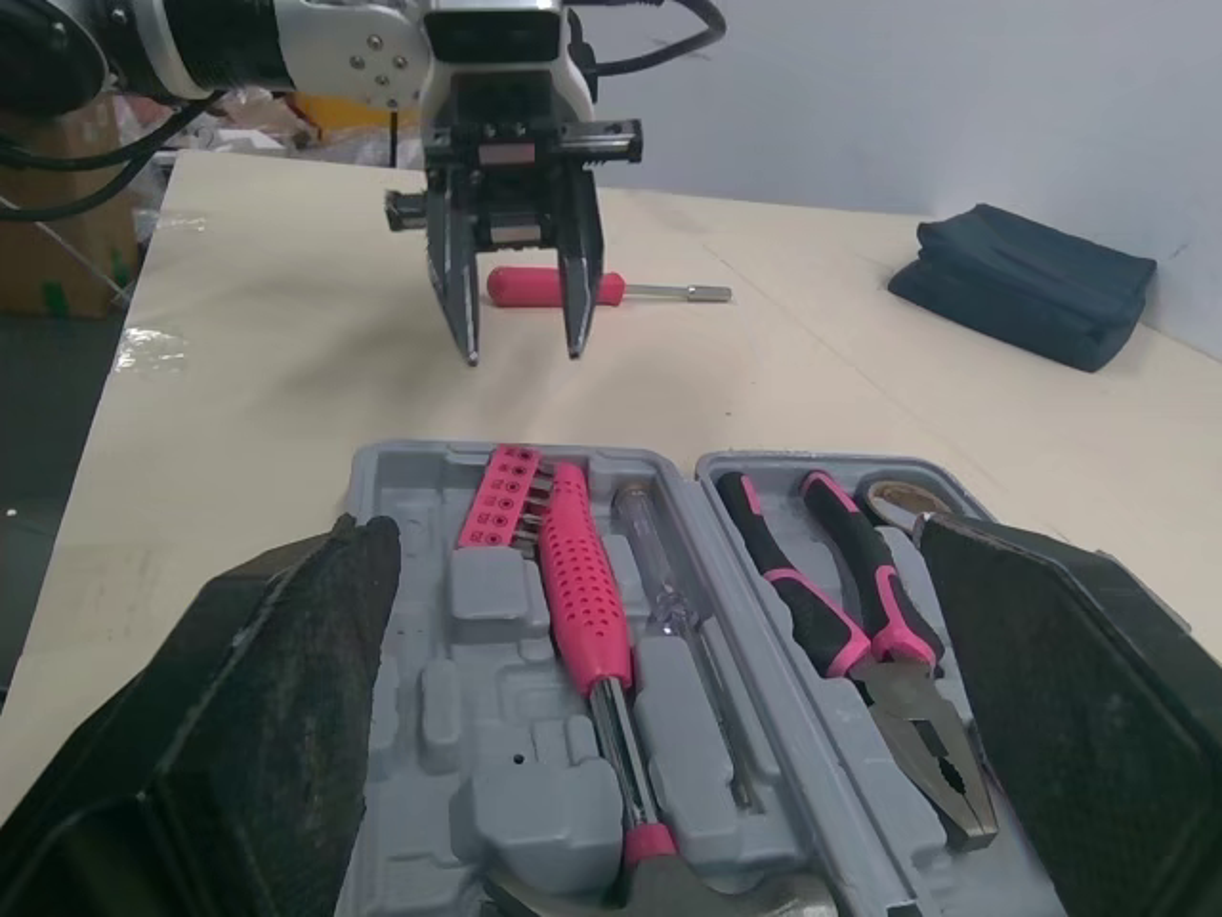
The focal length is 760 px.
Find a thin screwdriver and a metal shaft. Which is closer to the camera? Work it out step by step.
Thin screwdriver: at (516, 287), depth ≈ 44.2 cm
Metal shaft: at (613, 726), depth ≈ 19.4 cm
Comparison: 19.4 < 44.2
Answer: metal shaft
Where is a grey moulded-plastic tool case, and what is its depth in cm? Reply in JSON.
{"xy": [489, 774], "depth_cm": 17.6}
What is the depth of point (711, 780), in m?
0.183
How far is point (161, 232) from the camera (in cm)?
45.0
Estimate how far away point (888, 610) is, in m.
0.244
